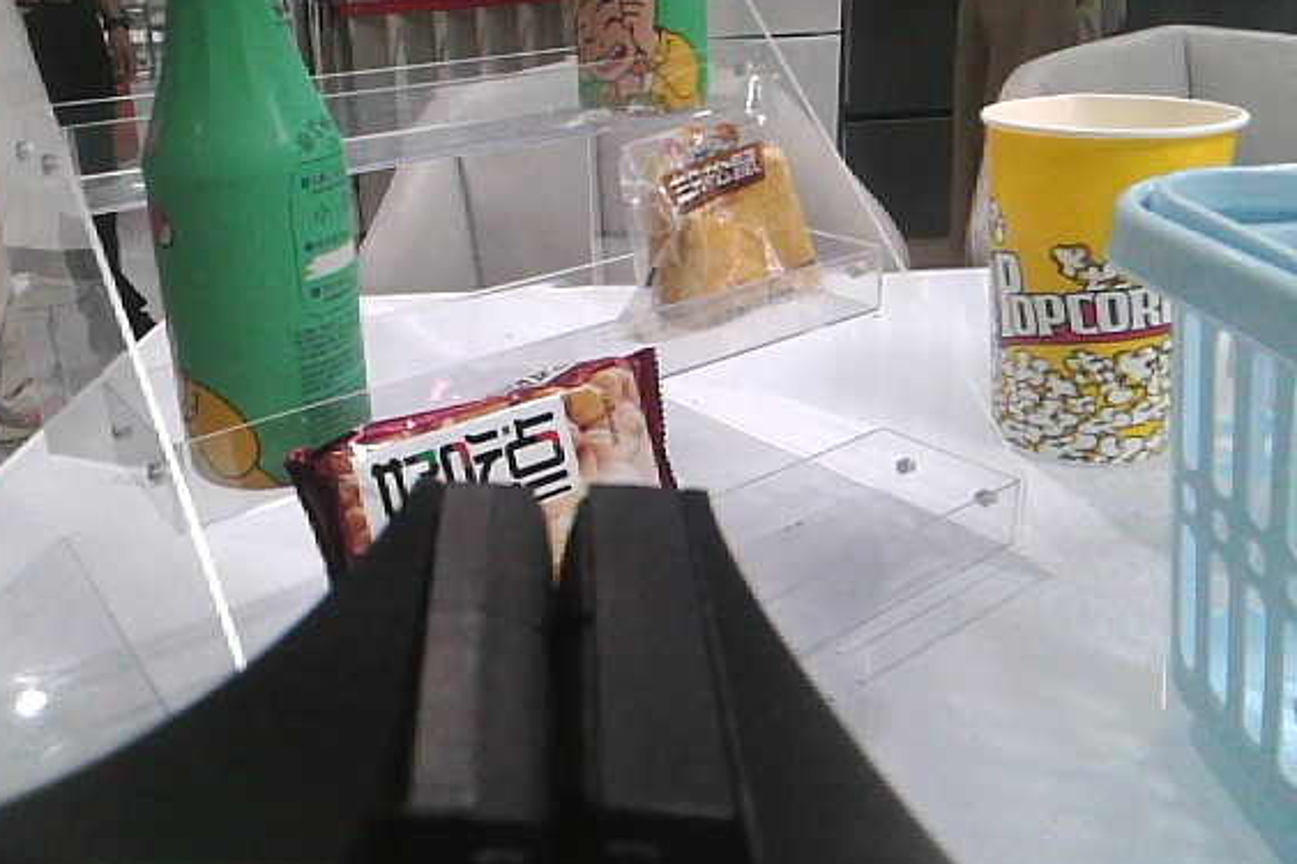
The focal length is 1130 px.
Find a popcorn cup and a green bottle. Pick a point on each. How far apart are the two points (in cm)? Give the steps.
Popcorn cup: at (1079, 383), depth ≈ 57.1 cm
Green bottle: at (245, 150), depth ≈ 35.2 cm
Difference in the image plane ≈ 36.9 cm
Depth difference = 57.1 - 35.2 = 21.9 cm
Total distance = √(difference in the image plane² + depth difference²) = √(36.9² + 21.9²) = 42.9 cm
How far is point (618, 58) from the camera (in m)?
0.54
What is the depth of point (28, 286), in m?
0.46
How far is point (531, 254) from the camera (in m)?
1.16
